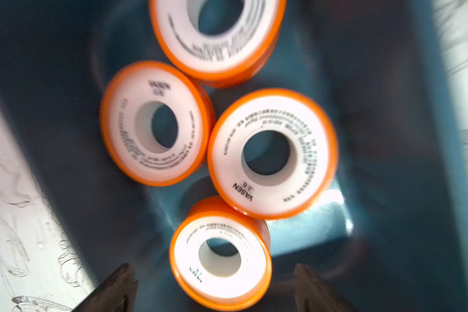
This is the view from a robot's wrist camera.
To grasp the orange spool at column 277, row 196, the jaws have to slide right.
